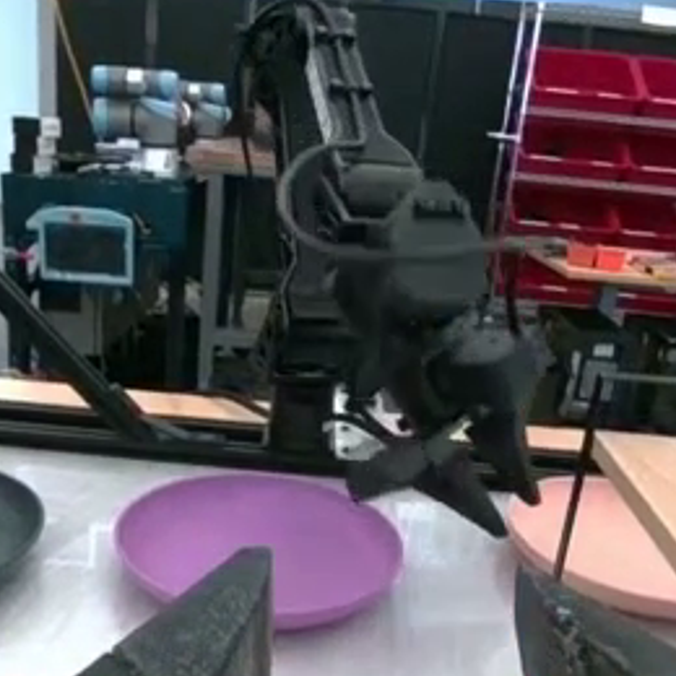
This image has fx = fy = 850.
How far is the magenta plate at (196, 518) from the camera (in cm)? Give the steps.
Real size ~ 19.0 cm
Edges: (124, 514), (394, 580)
Apparent size = sqrt((394 - 124)**2 + (580 - 514)**2) = 278 px
Distance from the camera = focal length * real size / apparent size = 850 * 19.0 / 278 = 58.1 cm
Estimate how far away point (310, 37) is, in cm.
61.9
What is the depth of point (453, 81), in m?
3.681
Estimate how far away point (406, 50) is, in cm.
369.6
